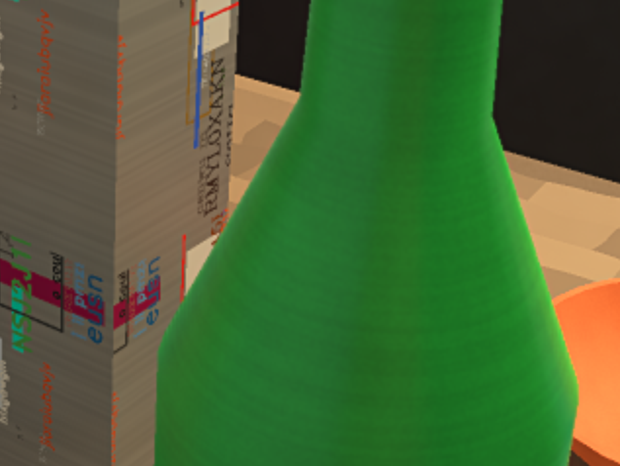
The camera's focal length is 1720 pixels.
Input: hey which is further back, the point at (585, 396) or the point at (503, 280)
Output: The point at (585, 396).
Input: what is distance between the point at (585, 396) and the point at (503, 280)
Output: About 0.359 m.
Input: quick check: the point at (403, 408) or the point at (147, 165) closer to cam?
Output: The point at (403, 408).
